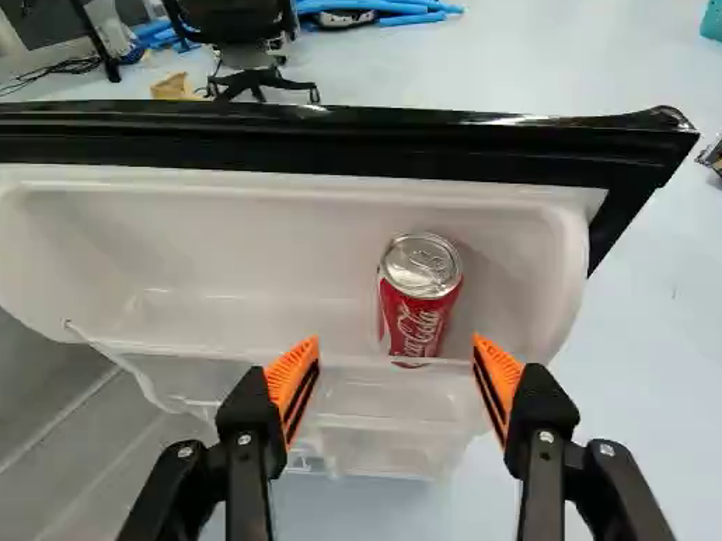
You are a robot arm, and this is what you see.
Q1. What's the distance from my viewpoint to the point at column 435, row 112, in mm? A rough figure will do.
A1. 187

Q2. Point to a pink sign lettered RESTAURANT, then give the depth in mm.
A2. no pink sign lettered RESTAURANT in this image

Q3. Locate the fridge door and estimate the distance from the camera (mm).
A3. column 352, row 129, 191 millimeters

